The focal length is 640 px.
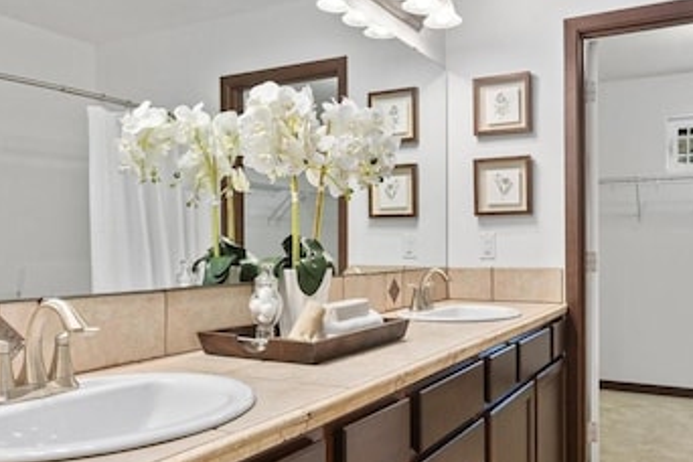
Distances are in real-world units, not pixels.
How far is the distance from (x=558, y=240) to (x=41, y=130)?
1995mm

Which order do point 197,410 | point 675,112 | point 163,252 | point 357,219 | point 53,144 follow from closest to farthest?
point 197,410
point 53,144
point 163,252
point 357,219
point 675,112

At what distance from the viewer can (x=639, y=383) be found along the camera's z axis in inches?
172

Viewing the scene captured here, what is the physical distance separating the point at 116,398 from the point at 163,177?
0.58 m

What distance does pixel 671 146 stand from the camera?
14.0 feet

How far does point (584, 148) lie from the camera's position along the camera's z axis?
2.61m

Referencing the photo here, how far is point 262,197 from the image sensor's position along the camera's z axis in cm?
169

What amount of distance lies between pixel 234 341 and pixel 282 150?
46 centimetres

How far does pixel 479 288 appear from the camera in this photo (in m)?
2.75

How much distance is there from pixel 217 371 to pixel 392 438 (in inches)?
14.0

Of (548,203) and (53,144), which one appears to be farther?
(548,203)

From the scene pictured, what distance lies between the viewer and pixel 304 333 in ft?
4.50

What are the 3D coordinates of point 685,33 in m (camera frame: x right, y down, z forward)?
(1.86, -1.08, 3.45)

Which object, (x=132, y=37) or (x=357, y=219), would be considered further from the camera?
(x=357, y=219)

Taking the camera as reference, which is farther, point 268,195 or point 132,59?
point 268,195

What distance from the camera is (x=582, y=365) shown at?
2.54 metres

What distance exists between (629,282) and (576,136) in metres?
2.28

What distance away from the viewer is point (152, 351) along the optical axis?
1382 mm

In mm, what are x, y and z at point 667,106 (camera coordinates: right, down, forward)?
(2196, -848, 4293)

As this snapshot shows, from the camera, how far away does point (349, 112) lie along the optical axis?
163cm

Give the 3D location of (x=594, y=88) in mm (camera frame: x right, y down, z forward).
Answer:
(1069, -611, 2721)

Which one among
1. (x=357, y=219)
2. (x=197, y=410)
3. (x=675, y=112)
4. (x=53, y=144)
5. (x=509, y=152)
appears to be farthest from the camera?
(x=675, y=112)

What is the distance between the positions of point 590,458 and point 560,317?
655mm
